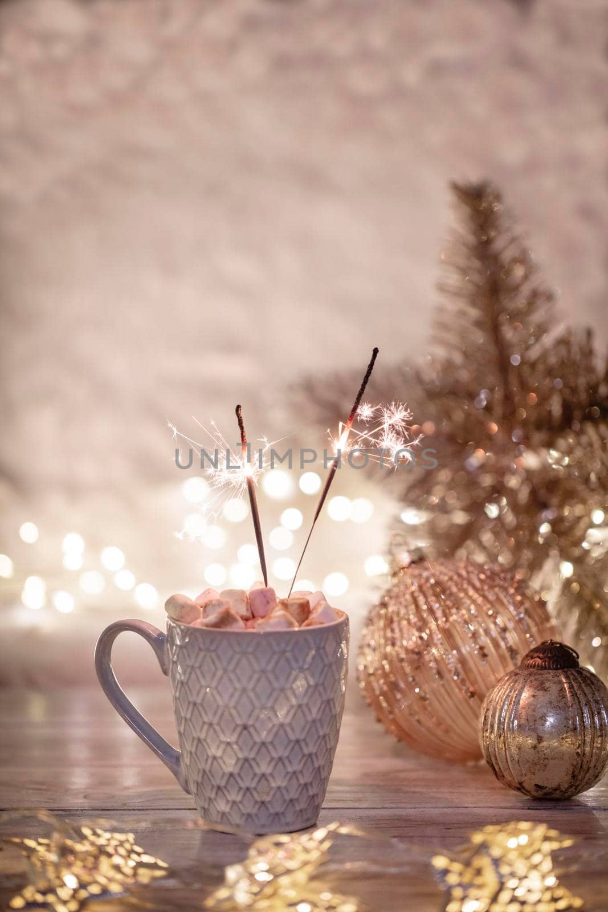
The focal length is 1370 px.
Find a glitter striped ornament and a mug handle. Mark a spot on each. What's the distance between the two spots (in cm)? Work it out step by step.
Glitter striped ornament: at (446, 650), depth ≈ 70.7 cm
Mug handle: at (122, 697), depth ≈ 65.8 cm
Difference across the image ≈ 16.1 cm
Depth difference = 70.7 - 65.8 = 4.9 cm
Straight-line distance = √(difference across the image² + depth difference²) = √(16.1² + 4.9²) = 16.8 cm
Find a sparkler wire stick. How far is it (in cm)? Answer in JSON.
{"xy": [337, 458], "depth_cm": 69.0}
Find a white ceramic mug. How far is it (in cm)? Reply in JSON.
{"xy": [244, 718], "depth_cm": 61.5}
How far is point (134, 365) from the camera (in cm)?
94.0
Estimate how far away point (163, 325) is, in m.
0.94
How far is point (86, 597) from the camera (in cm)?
94.6
